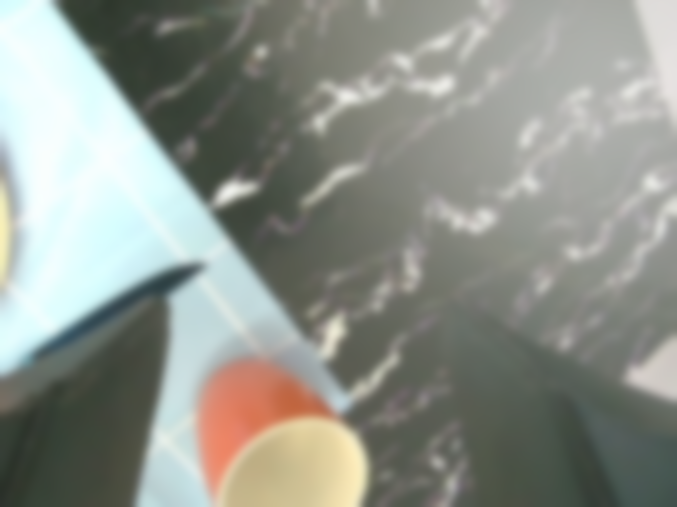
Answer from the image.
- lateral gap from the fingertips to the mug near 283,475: 1.4 cm left
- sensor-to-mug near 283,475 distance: 32.9 cm
